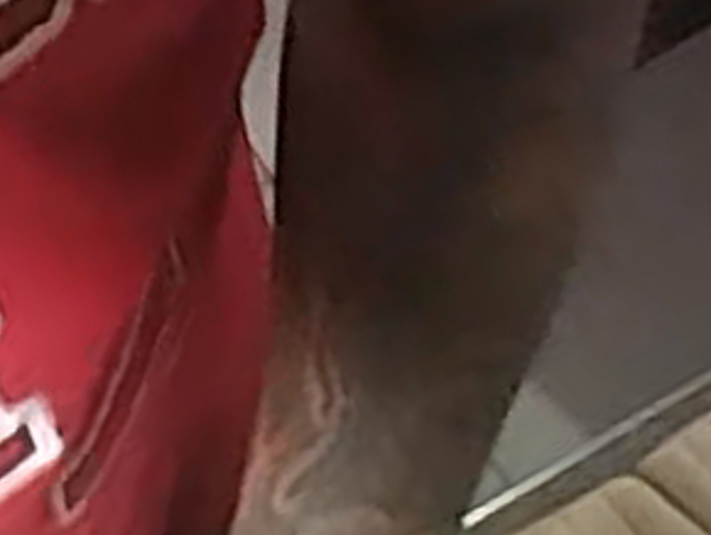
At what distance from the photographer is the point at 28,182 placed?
350mm

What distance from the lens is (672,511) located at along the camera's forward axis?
0.57m

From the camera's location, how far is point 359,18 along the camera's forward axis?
0.41 metres

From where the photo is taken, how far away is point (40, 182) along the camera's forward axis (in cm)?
35.3

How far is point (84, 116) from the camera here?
354 mm

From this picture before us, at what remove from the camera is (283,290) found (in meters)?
0.44

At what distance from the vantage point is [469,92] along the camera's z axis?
416 mm

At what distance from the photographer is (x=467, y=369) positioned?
0.44 m

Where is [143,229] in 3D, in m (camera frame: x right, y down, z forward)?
(-0.044, -0.008, 0.381)

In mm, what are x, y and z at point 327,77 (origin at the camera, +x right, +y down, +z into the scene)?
(-6, -44, 418)

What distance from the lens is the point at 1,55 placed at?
12.42 inches
